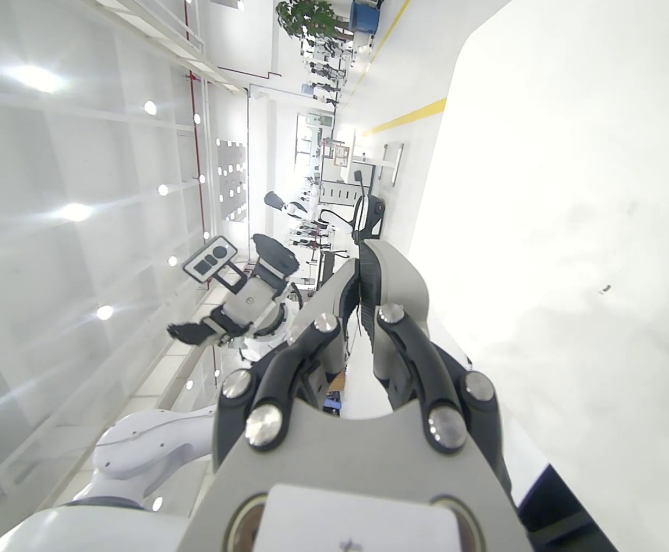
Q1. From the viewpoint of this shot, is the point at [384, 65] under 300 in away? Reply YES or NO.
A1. YES

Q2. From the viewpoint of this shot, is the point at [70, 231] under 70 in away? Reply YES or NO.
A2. NO

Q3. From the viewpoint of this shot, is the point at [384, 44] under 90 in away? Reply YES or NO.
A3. NO

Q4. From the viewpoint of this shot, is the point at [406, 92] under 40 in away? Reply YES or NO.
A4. NO

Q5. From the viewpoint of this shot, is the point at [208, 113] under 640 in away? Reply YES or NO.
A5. YES

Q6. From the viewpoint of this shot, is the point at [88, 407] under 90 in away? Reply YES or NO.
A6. NO

